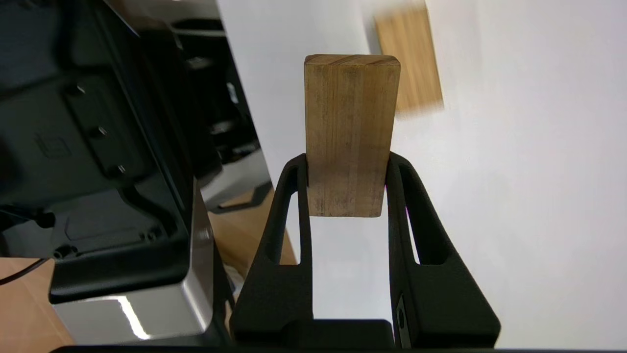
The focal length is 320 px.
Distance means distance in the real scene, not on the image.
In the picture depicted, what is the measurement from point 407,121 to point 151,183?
0.732 feet

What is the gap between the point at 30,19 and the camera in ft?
0.67

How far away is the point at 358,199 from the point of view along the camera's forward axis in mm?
134

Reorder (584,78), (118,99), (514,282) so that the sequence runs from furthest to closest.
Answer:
(514,282), (584,78), (118,99)

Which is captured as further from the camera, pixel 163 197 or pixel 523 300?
pixel 523 300

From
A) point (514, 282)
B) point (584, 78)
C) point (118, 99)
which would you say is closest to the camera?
point (118, 99)

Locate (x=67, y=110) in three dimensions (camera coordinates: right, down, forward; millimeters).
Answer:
(-171, -47, 217)

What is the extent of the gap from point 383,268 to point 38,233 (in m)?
0.31

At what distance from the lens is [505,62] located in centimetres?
26.1

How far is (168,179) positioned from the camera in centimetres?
25.4

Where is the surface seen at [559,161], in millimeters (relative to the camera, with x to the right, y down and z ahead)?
(221, -15, 283)

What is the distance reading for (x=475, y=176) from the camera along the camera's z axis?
11.56 inches

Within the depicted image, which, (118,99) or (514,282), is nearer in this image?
(118,99)

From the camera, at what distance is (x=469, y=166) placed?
0.956 ft

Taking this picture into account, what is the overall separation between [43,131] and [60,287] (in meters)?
0.13

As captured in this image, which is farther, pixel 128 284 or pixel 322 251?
pixel 322 251

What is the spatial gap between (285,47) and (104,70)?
13.5 cm

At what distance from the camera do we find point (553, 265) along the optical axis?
1.038 ft

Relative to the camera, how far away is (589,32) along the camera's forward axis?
0.25m

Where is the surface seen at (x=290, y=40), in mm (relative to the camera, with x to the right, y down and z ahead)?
(-20, -115, 263)

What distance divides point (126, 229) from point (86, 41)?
0.14 metres

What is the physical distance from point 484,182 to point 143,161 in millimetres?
295

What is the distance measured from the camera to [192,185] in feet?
0.93
